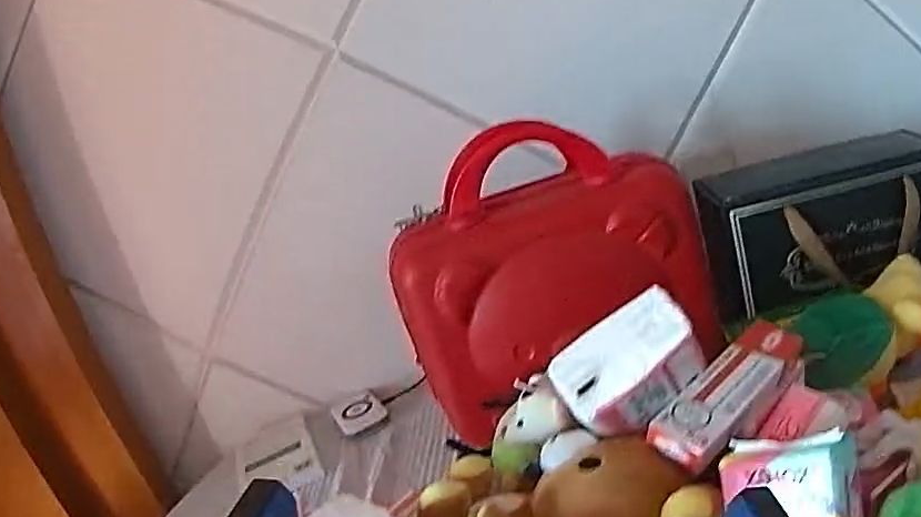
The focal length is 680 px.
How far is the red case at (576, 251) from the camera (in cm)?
62.6
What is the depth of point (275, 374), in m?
0.852
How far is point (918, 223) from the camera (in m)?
0.614
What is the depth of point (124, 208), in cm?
74.8
